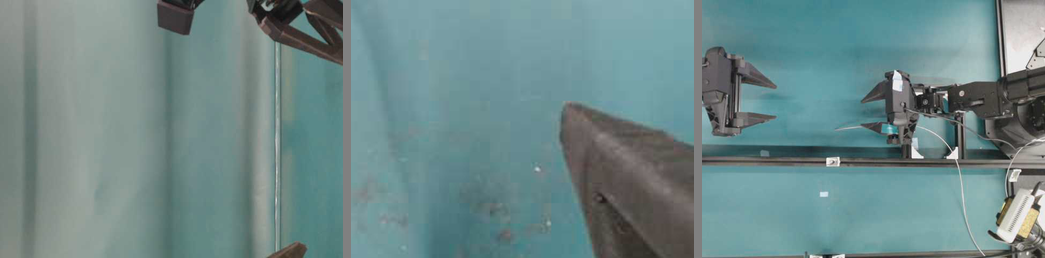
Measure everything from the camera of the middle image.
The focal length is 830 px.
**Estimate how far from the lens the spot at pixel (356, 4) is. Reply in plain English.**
Roughly 214 mm.

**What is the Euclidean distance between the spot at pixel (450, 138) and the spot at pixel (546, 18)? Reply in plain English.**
Somewhere around 42 mm.

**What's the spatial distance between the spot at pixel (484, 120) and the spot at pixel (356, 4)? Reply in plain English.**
It comes to 46 mm.

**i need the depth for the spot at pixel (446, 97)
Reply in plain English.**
Close to 211 mm.

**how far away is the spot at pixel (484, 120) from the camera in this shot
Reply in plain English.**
The spot at pixel (484, 120) sits about 211 mm away.

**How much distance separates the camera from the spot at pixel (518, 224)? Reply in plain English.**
It's about 205 mm away.

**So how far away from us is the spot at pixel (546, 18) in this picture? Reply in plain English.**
Somewhere near 220 mm.

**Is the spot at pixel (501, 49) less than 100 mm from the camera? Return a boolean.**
false

